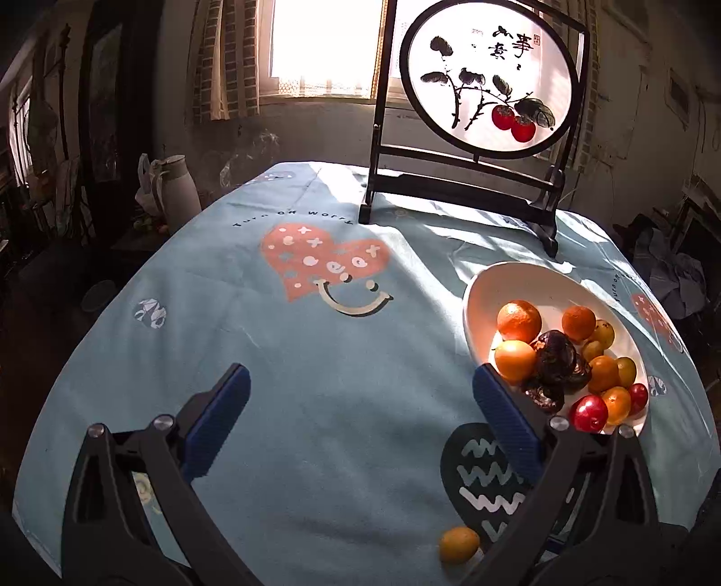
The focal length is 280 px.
- more remote of the point at [209, 261] and the pale blue printed tablecloth at [316, 361]: point at [209, 261]
- the point at [399, 148] observed depth (millimetres): 412
- dist the pale blue printed tablecloth at [316, 361] to the point at [390, 245] (millimetres): 192
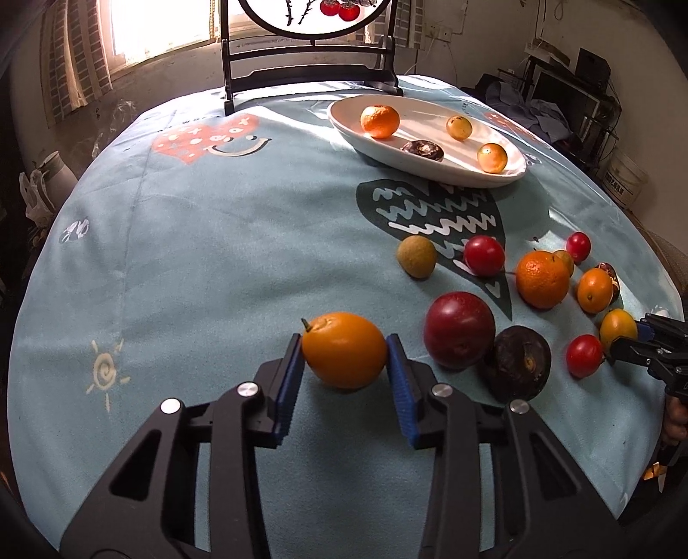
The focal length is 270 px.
- more remote of the point at [486, 339] and the large mandarin at [542, 278]: large mandarin at [542, 278]
- the dark red plum at [459, 329] observed depth (millimetres): 112
- dist the dark wrinkled fruit at [518, 362] to the point at [531, 300] (millimetres): 63
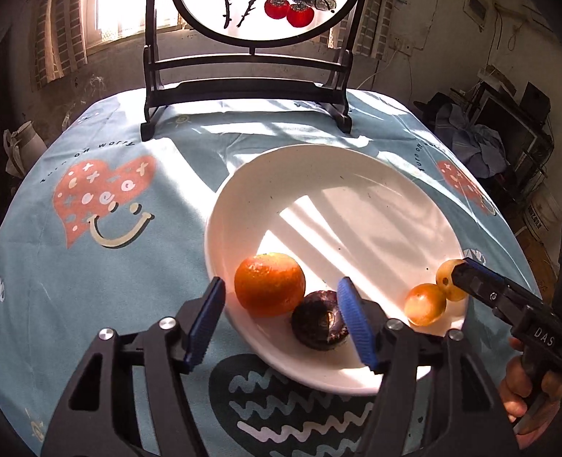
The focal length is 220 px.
- more remote of the dark purple fruit at [319, 325] and the point at [316, 167]: point at [316, 167]
- the point at [256, 92] observed depth (millimetres): 342
- dist the round painted screen at [251, 83] to the dark purple fruit at [319, 325] (millimetres): 378
